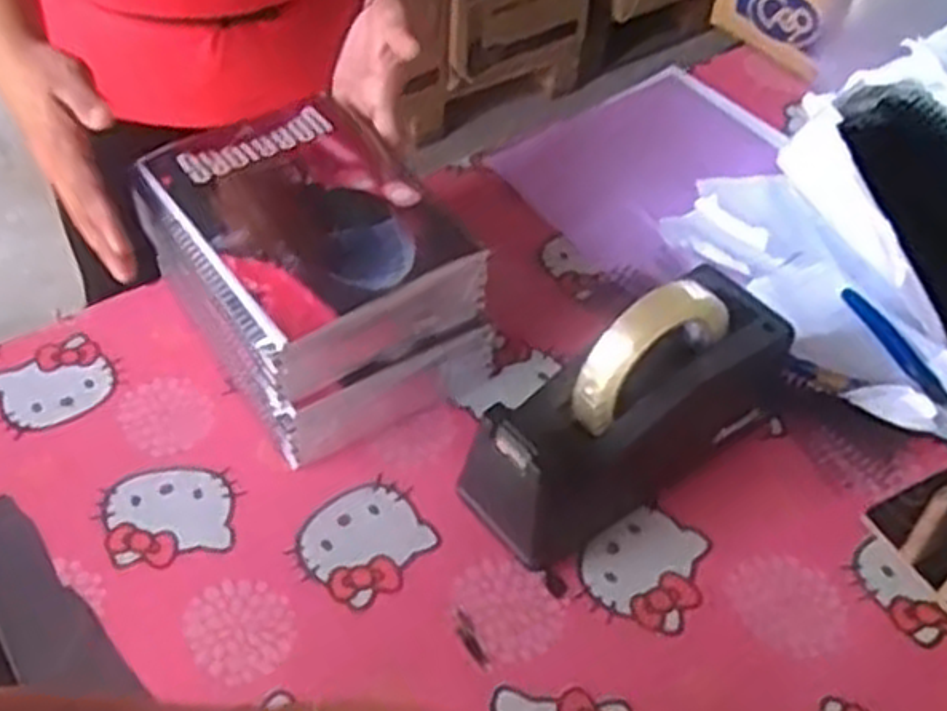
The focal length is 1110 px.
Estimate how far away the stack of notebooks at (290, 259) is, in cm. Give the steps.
Opposite edges: (226, 129), (414, 415)
Physical size ≈ 23.1 cm
Size in pixels = sqrt((414 - 226)^2 + (415 - 129)^2) = 342 px
Depth = focal length * physical size / size in pixels = 1110 * 23.1 / 342 = 75.0 cm
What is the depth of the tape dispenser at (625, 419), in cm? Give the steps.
Opposite edges: (484, 526), (772, 310)
Physical size ≈ 21.6 cm
Size in pixels = sqrt((772 - 484)^2 + (526 - 310)^2) = 360 px
Depth = focal length * physical size / size in pixels = 1110 * 21.6 / 360 = 66.6 cm
